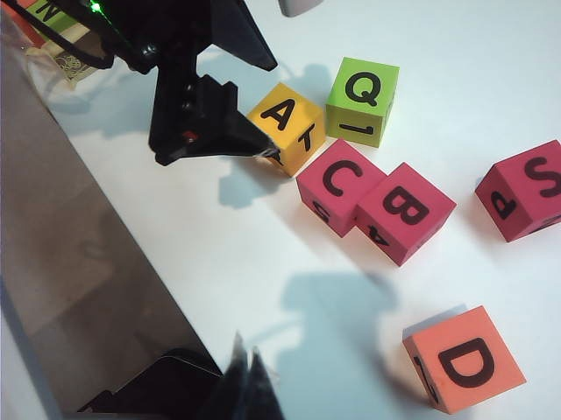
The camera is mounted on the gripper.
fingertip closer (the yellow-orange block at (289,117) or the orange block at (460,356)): the orange block
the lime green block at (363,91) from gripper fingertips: 289 mm
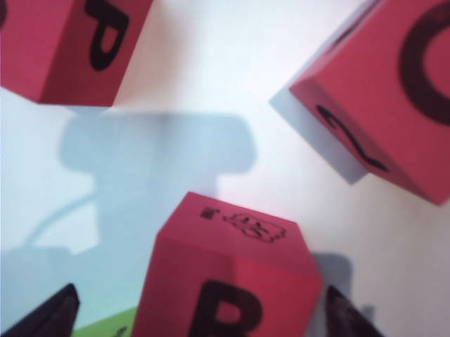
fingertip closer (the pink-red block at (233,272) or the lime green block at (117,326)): the pink-red block
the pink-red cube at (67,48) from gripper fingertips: 81 mm
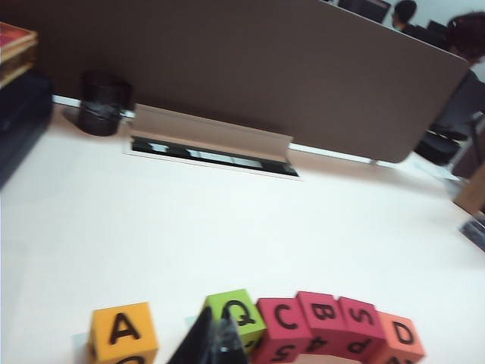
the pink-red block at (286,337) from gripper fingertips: 294 mm
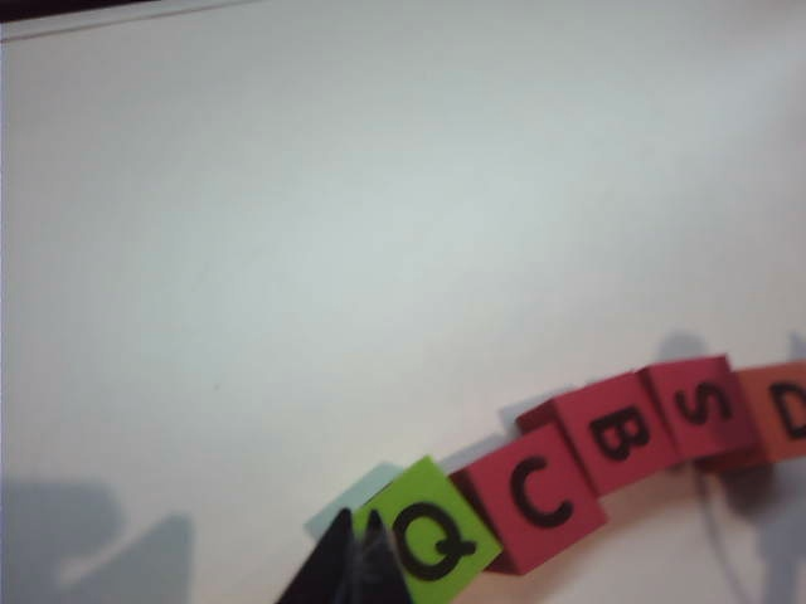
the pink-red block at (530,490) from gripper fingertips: 183 mm
